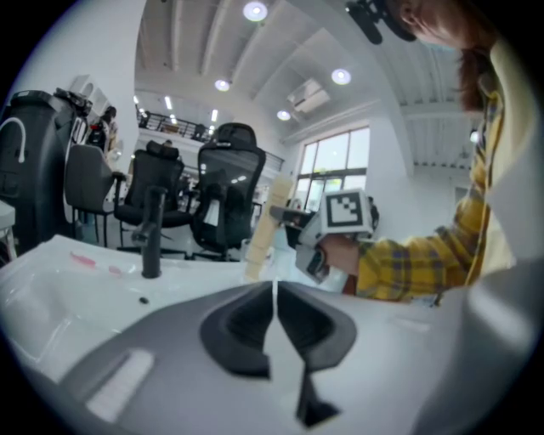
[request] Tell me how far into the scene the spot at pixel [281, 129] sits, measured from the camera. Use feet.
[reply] 18.8ft.
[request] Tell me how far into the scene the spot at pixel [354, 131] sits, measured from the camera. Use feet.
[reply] 12.2ft.
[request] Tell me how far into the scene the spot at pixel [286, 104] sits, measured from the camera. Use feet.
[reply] 14.5ft.
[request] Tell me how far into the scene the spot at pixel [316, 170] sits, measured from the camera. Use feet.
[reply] 16.1ft.
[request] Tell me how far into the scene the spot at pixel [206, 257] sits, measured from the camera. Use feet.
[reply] 3.5ft.
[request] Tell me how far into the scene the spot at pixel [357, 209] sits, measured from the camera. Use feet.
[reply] 0.5ft.
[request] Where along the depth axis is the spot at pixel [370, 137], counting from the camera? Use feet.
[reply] 9.9ft.
